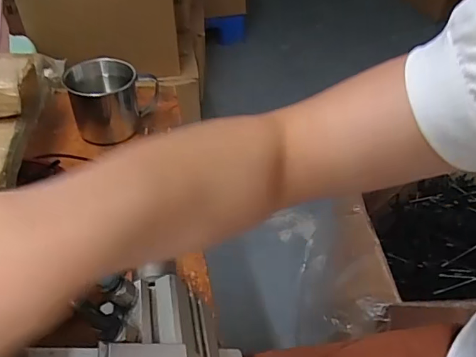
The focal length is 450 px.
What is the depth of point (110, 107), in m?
0.458
